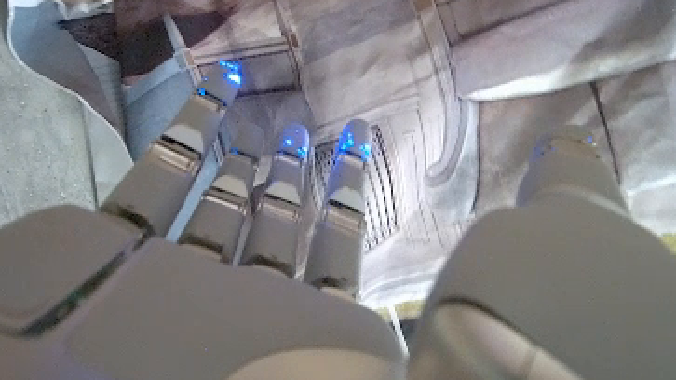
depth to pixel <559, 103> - 60 centimeters
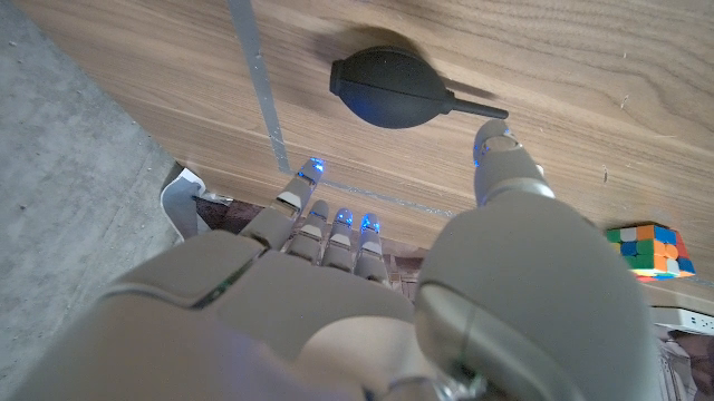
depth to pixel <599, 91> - 18 centimeters
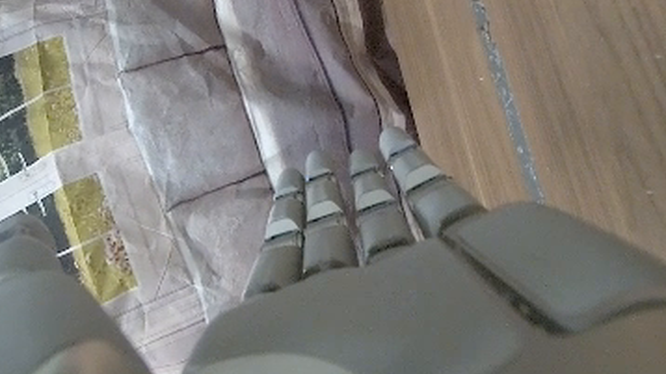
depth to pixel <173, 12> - 56 centimeters
